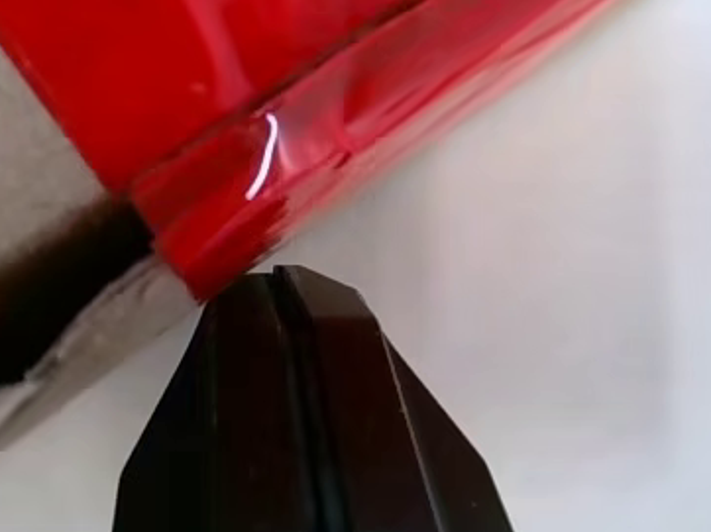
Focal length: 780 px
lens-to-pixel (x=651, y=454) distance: 4.6 inches.
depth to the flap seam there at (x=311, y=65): 2.7 inches.
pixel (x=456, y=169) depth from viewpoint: 4.5 inches.
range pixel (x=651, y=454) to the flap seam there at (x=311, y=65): 3.1 inches.
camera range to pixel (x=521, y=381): 4.5 inches.
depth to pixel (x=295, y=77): 2.7 inches.
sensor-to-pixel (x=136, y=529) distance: 2.4 inches.
